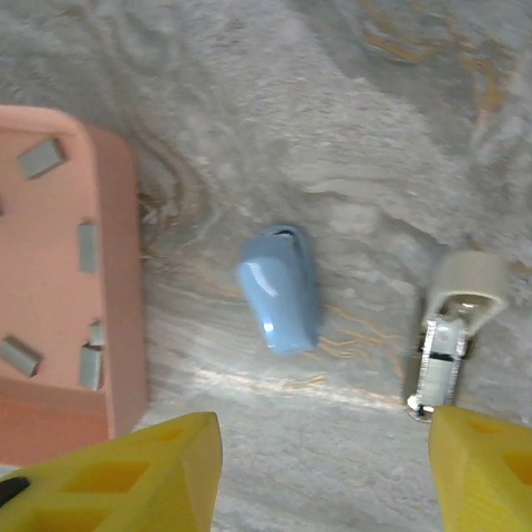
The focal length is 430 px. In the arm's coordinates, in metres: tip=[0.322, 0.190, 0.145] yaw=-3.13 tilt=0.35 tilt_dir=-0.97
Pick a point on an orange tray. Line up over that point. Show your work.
Orange tray: at (29, 293)
Spot straight below the gripper: (374, 297)
Gap right in the image ≈ -0.204 m
Gap up in the image ≈ -0.002 m
Image right, in the arm's axes = (cos(yaw), sin(yaw)) = (cos(-3.13), sin(-3.13)) = (-1.000, -0.012)
Image up, in the arm's axes = (-sin(yaw), cos(yaw)) = (0.012, -1.000)
Move = gap right * image right + gap up * image up = -0.204 * (-1.000, -0.012) + (-0.002) * (0.012, -1.000) = (0.204, 0.004) m
Goal = tip + move = (0.322, 0.190) + (0.204, 0.004) = (0.526, 0.194) m
Distance to move = sqrt(0.204^2 + 0.004^2) = 0.204 m
Lined up already (within 0.02 m)? 0.204 >= 0.02, so no
